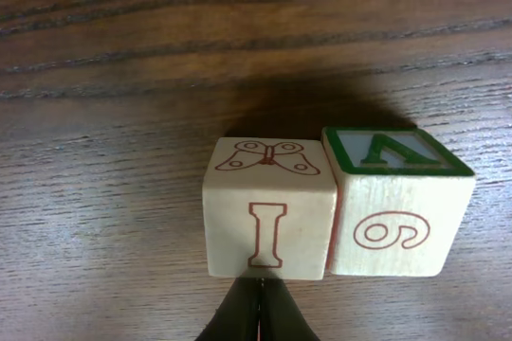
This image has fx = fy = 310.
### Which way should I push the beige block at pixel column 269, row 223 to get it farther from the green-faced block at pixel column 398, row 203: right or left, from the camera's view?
left

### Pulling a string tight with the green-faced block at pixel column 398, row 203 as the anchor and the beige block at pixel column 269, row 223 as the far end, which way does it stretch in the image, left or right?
left

